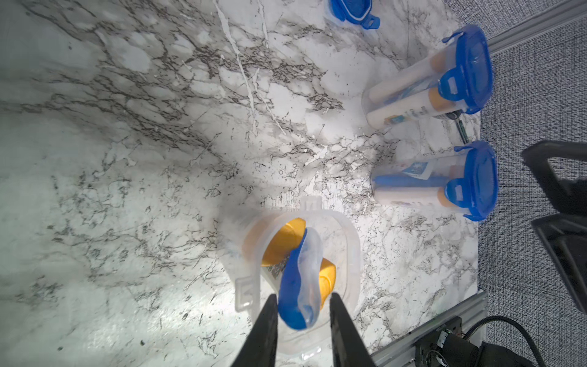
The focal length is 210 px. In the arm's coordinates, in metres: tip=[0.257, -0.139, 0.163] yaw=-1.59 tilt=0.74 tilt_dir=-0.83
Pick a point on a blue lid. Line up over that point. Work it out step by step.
Blue lid: pixel (471, 84)
Going straight down, the gripper lands at: (300, 302)
Error right in the picture ~ 0.225 m
Error up in the picture ~ 0.154 m
Picture right, in the arm's axes = (cos(yaw), sin(yaw)) = (cos(-1.59), sin(-1.59)) = (-0.019, -1.000)
Picture up, in the arm's axes = (-sin(yaw), cos(yaw)) = (1.000, -0.019)
Move = error right * picture right + error up * picture up = 0.225 * (-0.019, -1.000) + 0.154 * (1.000, -0.019) = (0.150, -0.228) m
Goal = tip + move = (0.257, -0.139) + (0.150, -0.228) = (0.407, -0.367) m
Distance to move = sqrt(0.150**2 + (-0.228)**2) = 0.273 m
Lined up before moving (within 0.02 m)? 0.273 >= 0.02, so no
